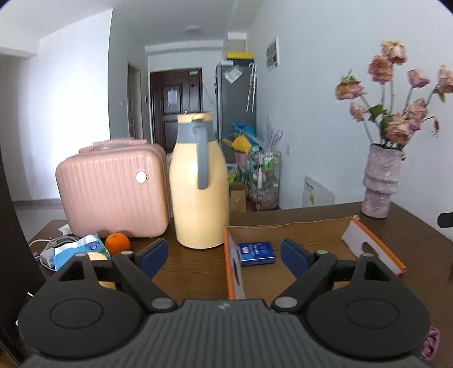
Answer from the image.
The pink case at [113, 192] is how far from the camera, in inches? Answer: 18.3 in
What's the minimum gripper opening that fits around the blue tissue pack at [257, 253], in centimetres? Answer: 7.3 cm
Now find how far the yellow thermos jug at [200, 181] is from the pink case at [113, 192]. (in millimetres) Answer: 226 mm
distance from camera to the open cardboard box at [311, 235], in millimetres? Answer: 479 mm
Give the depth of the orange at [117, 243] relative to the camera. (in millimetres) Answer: 442 mm
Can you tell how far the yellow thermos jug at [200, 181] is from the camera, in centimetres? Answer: 42.1 cm
